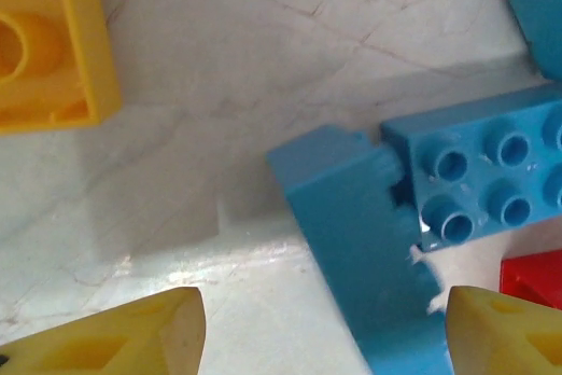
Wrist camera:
**Question:** If the photo were read like a map with north at the top, which of the long blue studded brick near (505, 162) or the yellow lego near (48, 67) would be further south?
**Answer:** the long blue studded brick

**Question:** After rotating the image 360 degrees, does the long blue studded brick near (505, 162) appear to the left of the yellow lego near (48, 67)?
**Answer:** no

**Question:** To approach the long blue studded brick near (505, 162), should a gripper at the image's centre head right or left in the picture?
**Answer:** right

